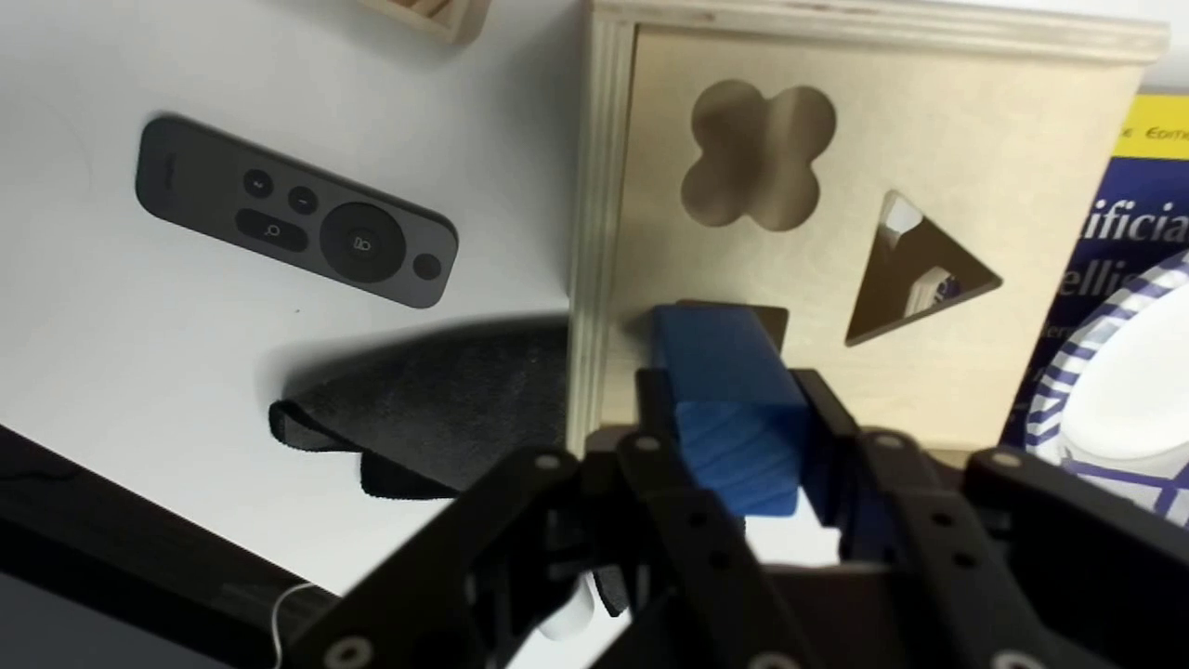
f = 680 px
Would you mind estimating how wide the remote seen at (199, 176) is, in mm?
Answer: 48
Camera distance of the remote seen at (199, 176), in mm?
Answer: 302
